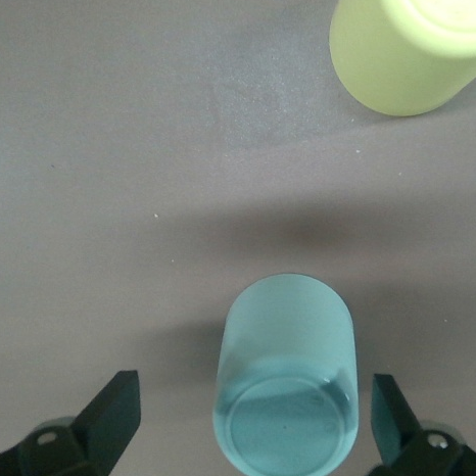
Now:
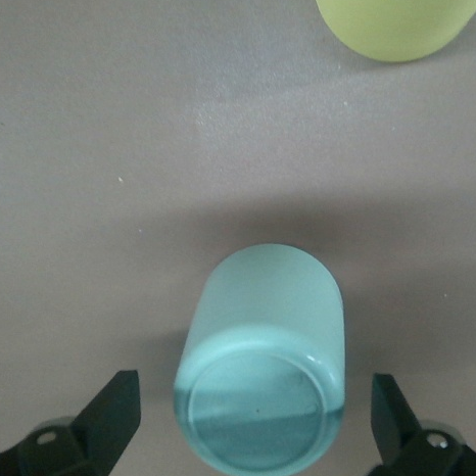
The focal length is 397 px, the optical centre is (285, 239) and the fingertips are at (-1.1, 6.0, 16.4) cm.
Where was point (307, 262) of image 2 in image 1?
[321, 290]
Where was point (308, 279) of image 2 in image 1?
[322, 308]
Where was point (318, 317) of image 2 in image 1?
[331, 343]
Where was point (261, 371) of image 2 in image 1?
[287, 394]
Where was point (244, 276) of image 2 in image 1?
[267, 306]
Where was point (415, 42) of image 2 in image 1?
[419, 103]
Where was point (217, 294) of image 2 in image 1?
[244, 322]
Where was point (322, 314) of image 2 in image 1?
[335, 340]
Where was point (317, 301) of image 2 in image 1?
[330, 329]
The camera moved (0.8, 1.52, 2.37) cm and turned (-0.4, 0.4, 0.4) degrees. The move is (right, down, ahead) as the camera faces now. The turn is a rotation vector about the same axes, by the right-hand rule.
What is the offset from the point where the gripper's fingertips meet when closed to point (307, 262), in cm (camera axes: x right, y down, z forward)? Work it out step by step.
Same point in image 1: (321, 290)
Lens distortion: small
With the camera's turn undone = (321, 290) rotated by (0.4, -0.4, -0.4) degrees = (319, 287)
Disparity in y = 287 − 262 = 25 px
Pixels from centre = 287 − 239 = 48 px
Depth = (focal length × move down − pixels from centre × move ahead) ÷ disparity = (397 × 1.52 − 48 × 2.37) ÷ 25 = (603.44 − 113.76) ÷ 25 = 489.68 ÷ 25 = 19.6 cm
Right of the camera = (x − centre x) × depth ÷ focal length = (307 − 285) × 19.6 ÷ 397 = 1.1 cm
Down from the camera = (y − centre y) × depth ÷ focal length = (262 − 239) × 19.6 ÷ 397 = 1.1 cm
From the fingertips = (right, down, depth) − fingertips = (1.1, 1.1, 19.6) − (-1.1, 6.0, 16.4) = (2.2, -4.9, 3.2) cm
Would the fingertips close on that exact spot? no
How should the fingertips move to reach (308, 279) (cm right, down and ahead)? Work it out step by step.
Same point in image 1: (322, 308)
Lens distortion: small
With the camera's turn undone = (322, 308) rotated by (0.4, -0.4, -0.4) degrees = (320, 305)
Disparity in y = 305 − 279 = 26 px
Pixels from centre = 305 − 239 = 66 px
Depth = (focal length × move down − pixels from centre × move ahead) ÷ disparity = (397 × 1.52 − 66 × 2.37) ÷ 26 = (603.44 − 156.42) ÷ 26 = 447.02 ÷ 26 = 17.2 cm
Right of the camera = (x − centre x) × depth ÷ focal length = (308 − 285) × 17.2 ÷ 397 = 1.0 cm
Down from the camera = (y − centre y) × depth ÷ focal length = (279 − 239) × 17.2 ÷ 397 = 1.7 cm
From the fingertips = (right, down, depth) − fingertips = (1.0, 1.7, 17.2) − (-1.1, 6.0, 16.4) = (2.1, -4.3, 0.8) cm
Would the fingertips close on that exact spot? no
